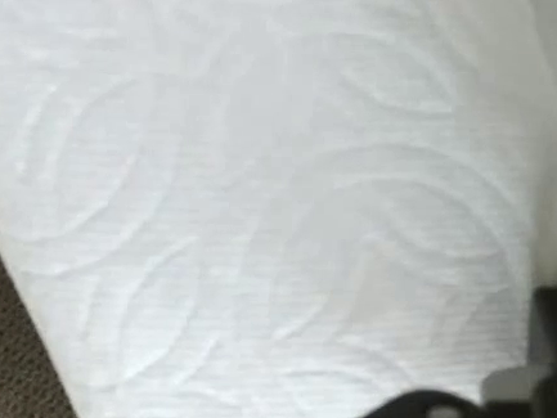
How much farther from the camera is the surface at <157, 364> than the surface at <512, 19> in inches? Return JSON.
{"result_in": 1.4}

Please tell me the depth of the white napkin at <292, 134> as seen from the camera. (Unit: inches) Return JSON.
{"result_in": 7.4}

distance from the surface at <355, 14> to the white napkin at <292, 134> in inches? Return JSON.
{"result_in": 1.0}

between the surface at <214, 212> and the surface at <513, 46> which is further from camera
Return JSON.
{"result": "surface at <214, 212>"}

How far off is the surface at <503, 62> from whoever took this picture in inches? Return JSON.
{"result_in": 6.8}

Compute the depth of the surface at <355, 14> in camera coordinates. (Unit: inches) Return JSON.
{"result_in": 7.1}

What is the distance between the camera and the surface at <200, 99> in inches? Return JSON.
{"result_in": 7.6}

